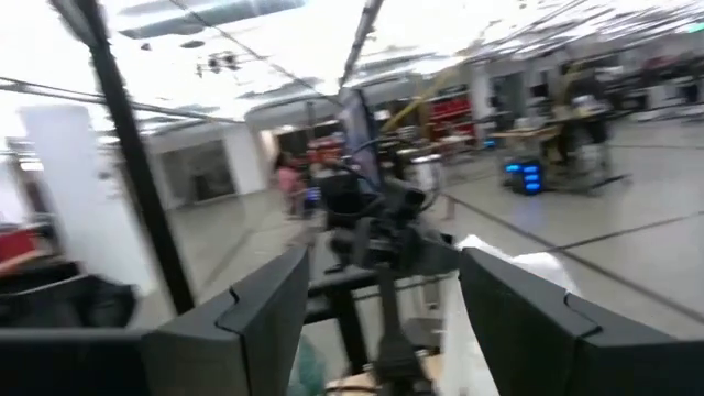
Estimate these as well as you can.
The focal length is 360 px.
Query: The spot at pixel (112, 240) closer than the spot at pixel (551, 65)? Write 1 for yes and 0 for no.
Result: 1
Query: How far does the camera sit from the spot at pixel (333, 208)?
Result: 1.6 ft or so.
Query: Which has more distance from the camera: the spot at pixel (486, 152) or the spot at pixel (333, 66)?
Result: I'd go with the spot at pixel (486, 152).
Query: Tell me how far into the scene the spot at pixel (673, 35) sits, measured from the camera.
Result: The spot at pixel (673, 35) sits about 18.7 ft away.
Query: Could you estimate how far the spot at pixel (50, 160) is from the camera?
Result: It's about 11.8 ft away.
